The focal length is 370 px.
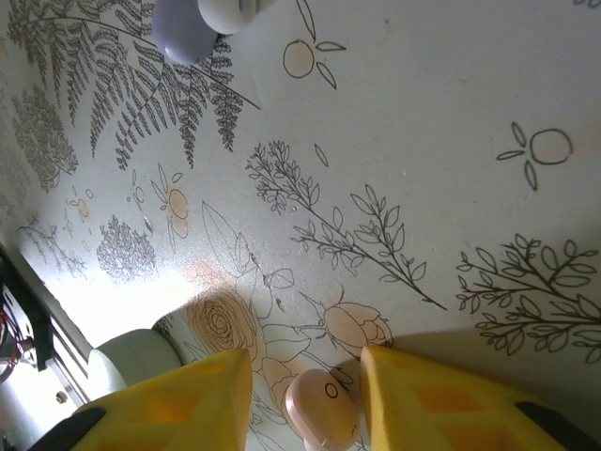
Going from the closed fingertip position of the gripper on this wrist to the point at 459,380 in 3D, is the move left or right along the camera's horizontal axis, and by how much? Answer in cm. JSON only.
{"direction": "right", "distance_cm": 3.0}

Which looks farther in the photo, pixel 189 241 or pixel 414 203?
pixel 189 241

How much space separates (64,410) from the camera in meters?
0.318

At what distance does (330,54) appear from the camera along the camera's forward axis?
0.248ft

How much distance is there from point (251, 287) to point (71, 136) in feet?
0.380

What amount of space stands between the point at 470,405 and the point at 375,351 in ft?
0.077

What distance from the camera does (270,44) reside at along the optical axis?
0.084m

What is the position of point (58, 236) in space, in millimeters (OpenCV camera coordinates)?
(-140, 6, 208)

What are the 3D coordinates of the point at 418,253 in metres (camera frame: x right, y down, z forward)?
(0.024, 0.006, 0.076)

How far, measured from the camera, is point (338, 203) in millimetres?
85

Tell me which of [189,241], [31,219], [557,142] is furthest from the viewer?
[31,219]

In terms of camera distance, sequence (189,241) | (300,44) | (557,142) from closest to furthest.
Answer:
(557,142) < (300,44) < (189,241)

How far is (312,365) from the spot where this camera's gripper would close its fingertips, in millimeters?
13

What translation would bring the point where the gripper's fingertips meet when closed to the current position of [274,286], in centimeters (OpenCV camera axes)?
(-0.9, -1.8, 1.3)

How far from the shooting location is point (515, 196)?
0.062 meters

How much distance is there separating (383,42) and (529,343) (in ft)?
0.204

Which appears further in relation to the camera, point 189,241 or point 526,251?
point 189,241

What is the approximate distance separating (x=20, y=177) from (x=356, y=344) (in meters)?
0.235

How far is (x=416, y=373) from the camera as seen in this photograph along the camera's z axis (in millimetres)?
74

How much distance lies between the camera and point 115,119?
13.5 cm

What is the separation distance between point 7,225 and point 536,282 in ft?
1.093

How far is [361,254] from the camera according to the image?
85 millimetres

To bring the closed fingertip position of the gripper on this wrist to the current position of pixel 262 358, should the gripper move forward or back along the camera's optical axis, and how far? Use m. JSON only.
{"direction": "forward", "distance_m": 0.026}

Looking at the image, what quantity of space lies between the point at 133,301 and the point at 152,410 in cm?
11.1

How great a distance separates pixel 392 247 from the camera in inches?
3.12

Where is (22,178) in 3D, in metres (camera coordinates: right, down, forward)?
(-0.171, -0.029, 0.220)

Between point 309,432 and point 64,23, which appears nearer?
point 309,432
